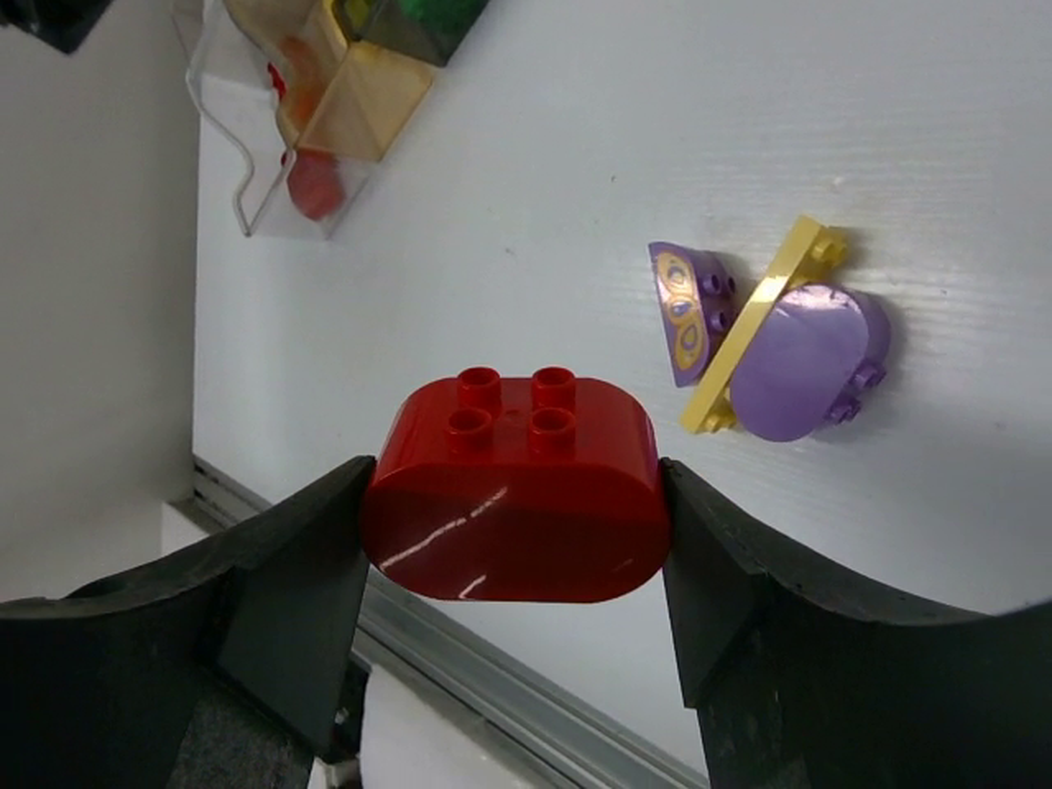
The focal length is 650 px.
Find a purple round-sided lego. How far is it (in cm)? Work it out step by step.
Position in the image: (816, 354)
Edges: (764, 437), (861, 292)
Size in the image = √((861 − 764)² + (437 − 292)²) = 174 px
Real size ≈ 6.3 cm
Distance from the camera = focal length × real size ÷ size in the image = 650 × 6.3 ÷ 174 = 23.5 cm
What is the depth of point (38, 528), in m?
0.637
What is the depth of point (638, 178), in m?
0.312
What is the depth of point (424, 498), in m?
0.123
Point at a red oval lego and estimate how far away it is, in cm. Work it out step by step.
Position in the image: (531, 502)
Edges: (371, 481), (659, 489)
Size in the image = √((659 − 371)² + (489 − 481)²) = 288 px
Real size ≈ 5.4 cm
Distance from the camera = focal length × real size ÷ size in the image = 650 × 5.4 ÷ 288 = 12.2 cm
